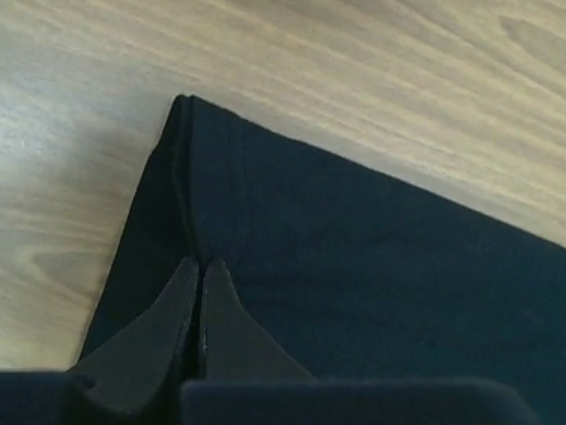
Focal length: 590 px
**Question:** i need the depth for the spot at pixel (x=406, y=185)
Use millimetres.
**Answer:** 270 mm

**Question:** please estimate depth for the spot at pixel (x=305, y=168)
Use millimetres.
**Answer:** 252 mm

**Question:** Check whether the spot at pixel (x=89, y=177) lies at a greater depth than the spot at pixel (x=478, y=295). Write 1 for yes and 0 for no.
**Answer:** 0

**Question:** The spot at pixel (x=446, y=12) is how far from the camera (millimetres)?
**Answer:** 275 mm

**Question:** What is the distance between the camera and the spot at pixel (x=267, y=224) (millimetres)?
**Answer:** 243 mm

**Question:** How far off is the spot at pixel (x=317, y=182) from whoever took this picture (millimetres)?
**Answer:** 254 mm

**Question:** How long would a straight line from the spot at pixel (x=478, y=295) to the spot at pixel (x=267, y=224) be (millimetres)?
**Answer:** 111 mm

